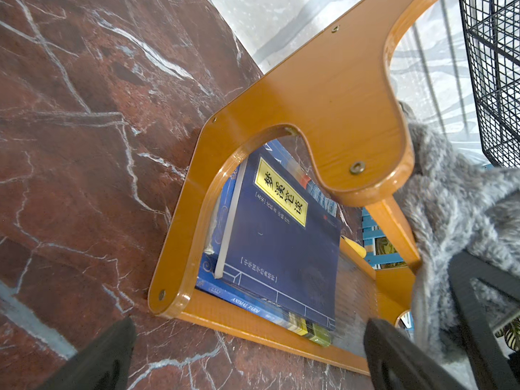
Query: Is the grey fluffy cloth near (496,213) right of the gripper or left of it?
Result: right
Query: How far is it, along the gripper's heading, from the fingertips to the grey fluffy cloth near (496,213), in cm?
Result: 6.9 centimeters
